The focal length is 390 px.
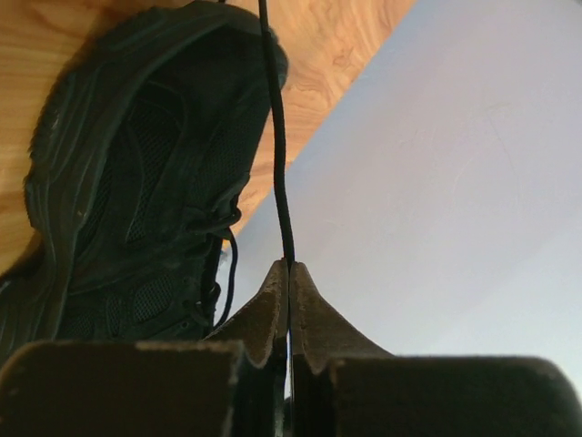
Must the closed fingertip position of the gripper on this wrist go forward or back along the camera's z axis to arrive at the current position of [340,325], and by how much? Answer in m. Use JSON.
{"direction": "back", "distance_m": 0.062}

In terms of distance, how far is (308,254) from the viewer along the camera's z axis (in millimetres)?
786

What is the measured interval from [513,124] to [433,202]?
0.18m

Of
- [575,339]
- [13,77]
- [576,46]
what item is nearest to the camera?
[13,77]

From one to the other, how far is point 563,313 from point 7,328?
78.9 cm

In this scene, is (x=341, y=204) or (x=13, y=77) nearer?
(x=13, y=77)

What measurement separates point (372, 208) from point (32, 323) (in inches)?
23.67

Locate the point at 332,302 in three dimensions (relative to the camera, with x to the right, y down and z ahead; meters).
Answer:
(0.084, 0.170, 0.795)

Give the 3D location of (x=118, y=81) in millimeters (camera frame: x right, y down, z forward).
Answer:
(-66, -53, 151)

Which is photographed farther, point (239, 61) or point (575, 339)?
point (575, 339)

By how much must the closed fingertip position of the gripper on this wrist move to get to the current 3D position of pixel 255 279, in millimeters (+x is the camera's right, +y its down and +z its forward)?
(-75, 111, 685)

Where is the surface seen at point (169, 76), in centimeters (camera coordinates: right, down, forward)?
(-4.6, -5.4, 15.0)

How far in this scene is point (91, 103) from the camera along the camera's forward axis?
15.4 centimetres

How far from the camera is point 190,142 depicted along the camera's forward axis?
0.16 meters

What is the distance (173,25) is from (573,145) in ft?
2.24

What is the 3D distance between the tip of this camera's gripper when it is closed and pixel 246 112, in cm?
6.9

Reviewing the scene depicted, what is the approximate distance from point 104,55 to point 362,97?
595 mm

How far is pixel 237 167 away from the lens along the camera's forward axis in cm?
18.3

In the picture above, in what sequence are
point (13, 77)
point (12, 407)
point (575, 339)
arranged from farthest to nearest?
point (575, 339) > point (13, 77) > point (12, 407)

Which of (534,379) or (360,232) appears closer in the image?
(534,379)

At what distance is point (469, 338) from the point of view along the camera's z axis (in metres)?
0.73

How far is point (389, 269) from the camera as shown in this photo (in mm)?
746

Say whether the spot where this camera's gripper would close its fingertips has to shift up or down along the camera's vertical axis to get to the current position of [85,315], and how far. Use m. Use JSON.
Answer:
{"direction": "down", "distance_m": 0.029}

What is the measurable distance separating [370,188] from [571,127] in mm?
329

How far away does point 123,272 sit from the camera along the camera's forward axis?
17.9 centimetres

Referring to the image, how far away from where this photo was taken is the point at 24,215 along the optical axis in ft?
0.64

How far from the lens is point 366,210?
28.89 inches
